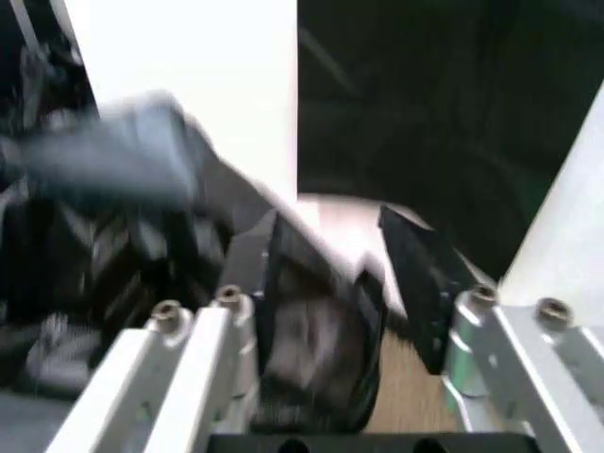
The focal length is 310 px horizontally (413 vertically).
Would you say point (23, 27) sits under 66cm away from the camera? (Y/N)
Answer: N
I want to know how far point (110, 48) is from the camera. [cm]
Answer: Approximately 65.3cm.
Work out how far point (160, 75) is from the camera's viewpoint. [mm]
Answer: That's 609mm.
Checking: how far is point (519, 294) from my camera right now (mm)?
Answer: 428mm, roughly.
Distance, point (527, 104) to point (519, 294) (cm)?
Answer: That's roughly 23.1cm.
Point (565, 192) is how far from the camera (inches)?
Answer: I'd estimate 13.7in.
